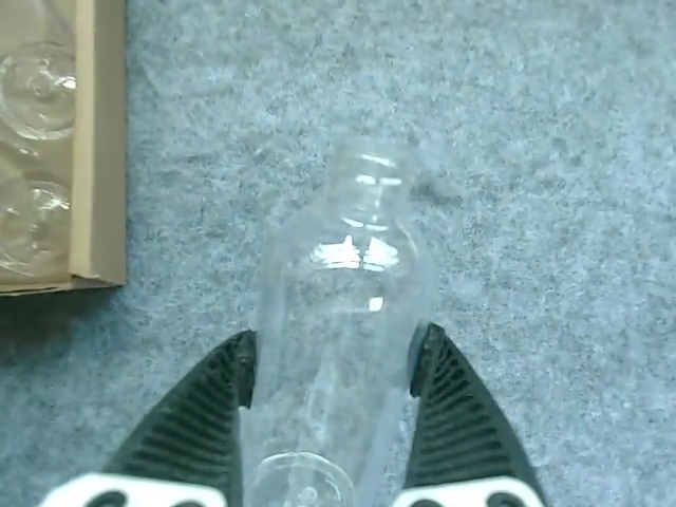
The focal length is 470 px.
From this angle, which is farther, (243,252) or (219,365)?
(243,252)

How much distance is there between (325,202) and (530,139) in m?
0.093

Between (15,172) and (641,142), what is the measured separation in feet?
0.827

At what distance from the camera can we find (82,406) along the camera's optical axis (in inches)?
6.55

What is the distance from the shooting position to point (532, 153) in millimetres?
202

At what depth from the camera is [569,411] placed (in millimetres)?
192

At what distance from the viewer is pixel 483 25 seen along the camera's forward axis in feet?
0.675

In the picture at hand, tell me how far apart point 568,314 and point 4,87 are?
0.233 metres

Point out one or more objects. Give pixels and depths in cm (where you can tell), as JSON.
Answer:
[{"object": "open-necked clear bottle", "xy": [349, 275]}, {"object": "box", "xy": [98, 158], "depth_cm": 14.1}]

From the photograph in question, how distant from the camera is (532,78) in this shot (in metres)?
0.206

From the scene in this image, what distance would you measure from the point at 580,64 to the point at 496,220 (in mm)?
82

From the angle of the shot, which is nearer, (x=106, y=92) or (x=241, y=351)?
(x=241, y=351)

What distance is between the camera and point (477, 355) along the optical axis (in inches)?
7.45

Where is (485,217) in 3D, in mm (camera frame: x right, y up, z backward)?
(56, 15, -196)

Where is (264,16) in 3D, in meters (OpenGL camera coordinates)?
(-0.034, 0.095, -0.191)

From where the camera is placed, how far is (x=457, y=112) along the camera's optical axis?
0.199 meters

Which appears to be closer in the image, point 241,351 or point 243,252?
point 241,351

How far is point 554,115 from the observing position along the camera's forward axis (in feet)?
0.675
